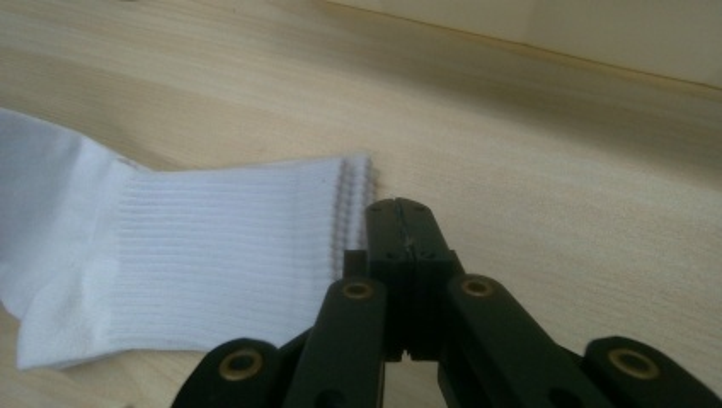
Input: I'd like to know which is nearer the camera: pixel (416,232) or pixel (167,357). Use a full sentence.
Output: Of pixel (416,232) and pixel (167,357), the one in front from the camera's view is pixel (416,232).
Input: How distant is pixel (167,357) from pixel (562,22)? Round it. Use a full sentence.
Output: As the crow flies, pixel (562,22) to pixel (167,357) is 19 cm.
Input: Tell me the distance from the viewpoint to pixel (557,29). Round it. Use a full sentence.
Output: The z-distance from the camera to pixel (557,29) is 12 cm.
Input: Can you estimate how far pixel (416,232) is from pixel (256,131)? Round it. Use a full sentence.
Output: The straight-line distance between pixel (256,131) and pixel (416,232) is 11 cm.
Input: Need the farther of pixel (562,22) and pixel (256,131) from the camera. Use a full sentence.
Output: Between pixel (562,22) and pixel (256,131), the more distant from the lens is pixel (256,131).
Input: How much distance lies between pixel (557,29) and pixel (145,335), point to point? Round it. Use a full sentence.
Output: The Euclidean distance from pixel (557,29) to pixel (145,335) measures 19 cm.
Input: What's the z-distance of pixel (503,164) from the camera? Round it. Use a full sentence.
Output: The estimated depth of pixel (503,164) from the camera is 13 cm.
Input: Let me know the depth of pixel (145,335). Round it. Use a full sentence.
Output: From the lens, pixel (145,335) is about 15 cm away.
